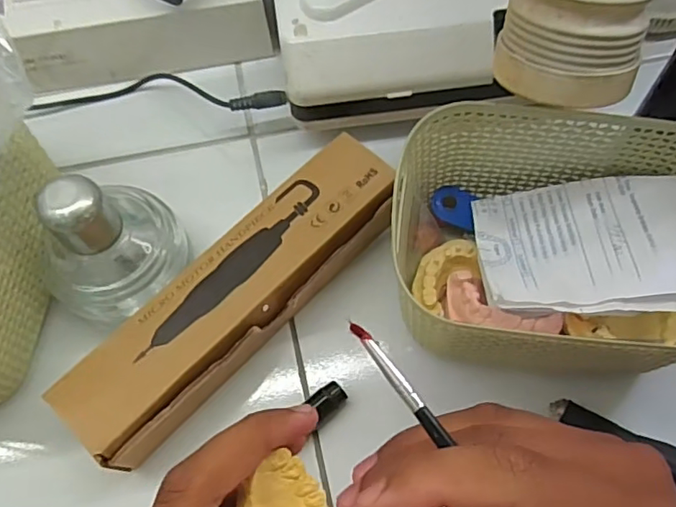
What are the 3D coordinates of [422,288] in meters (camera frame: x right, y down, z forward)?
(0.048, 0.021, 0.312)

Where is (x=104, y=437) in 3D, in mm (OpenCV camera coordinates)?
(-110, 89, 266)

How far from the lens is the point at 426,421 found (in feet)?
0.53

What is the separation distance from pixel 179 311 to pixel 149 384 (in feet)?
0.13

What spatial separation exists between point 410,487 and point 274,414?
6.5cm

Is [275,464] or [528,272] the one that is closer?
[275,464]

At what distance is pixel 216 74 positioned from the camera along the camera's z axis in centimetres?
41.4

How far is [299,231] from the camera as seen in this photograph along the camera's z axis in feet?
1.02

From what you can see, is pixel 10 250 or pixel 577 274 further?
pixel 10 250

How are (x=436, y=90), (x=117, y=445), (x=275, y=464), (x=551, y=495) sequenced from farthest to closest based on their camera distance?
(x=436, y=90), (x=117, y=445), (x=275, y=464), (x=551, y=495)

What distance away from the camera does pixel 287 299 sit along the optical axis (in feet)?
0.98

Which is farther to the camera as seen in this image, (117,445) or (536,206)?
(536,206)

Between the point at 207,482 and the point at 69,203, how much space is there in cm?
16.2

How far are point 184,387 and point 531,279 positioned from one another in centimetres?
18.2

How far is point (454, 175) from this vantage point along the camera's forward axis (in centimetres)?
33.4

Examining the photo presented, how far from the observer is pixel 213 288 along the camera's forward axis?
0.30 m

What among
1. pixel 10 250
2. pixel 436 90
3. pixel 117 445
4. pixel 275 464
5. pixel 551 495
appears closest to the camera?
pixel 551 495

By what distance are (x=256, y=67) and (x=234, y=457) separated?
12.00 inches

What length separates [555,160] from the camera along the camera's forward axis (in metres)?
0.31

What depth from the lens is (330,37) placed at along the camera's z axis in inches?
13.12

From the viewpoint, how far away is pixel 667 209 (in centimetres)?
28.3

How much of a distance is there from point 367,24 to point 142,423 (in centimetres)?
24.5

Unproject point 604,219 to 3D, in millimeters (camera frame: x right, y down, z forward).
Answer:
(140, -17, 286)
